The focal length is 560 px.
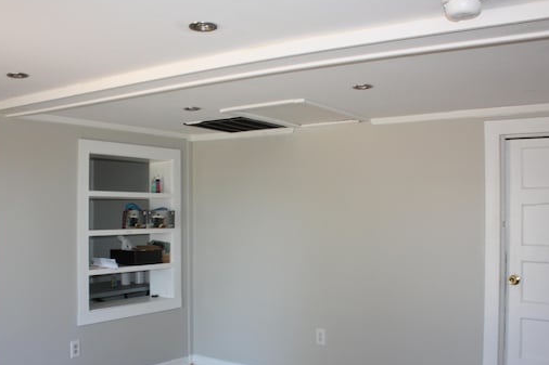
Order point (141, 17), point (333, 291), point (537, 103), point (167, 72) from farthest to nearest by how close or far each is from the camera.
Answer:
point (333, 291), point (537, 103), point (167, 72), point (141, 17)

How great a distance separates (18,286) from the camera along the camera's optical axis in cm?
378

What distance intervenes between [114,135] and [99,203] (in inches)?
80.5

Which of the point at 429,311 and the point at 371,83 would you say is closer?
the point at 371,83

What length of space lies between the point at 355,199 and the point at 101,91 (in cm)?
203

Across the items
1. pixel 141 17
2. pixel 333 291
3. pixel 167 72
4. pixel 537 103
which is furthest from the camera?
pixel 333 291

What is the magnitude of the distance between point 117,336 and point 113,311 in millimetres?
212

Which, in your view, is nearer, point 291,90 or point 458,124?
point 291,90

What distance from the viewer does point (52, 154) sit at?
4.00 meters

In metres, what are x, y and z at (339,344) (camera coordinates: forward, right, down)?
(4.19, 0.49, 1.24)

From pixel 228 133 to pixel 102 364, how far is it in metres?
2.13

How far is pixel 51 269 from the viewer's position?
156 inches

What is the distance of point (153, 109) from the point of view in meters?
3.70

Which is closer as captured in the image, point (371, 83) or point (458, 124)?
point (371, 83)

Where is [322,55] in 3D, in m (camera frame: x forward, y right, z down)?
(2.31, 0.20, -0.52)

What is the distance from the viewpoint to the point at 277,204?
14.9ft

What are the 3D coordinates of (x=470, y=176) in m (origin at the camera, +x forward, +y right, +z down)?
(3.74, 1.31, -0.04)

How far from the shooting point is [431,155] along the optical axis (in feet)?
12.7

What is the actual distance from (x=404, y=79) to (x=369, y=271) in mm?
1723

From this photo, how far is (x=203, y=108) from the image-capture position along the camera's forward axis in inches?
143

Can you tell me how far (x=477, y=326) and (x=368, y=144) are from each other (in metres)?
1.47

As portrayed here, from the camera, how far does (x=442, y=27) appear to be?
2003 millimetres

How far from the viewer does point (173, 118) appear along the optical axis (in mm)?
4062
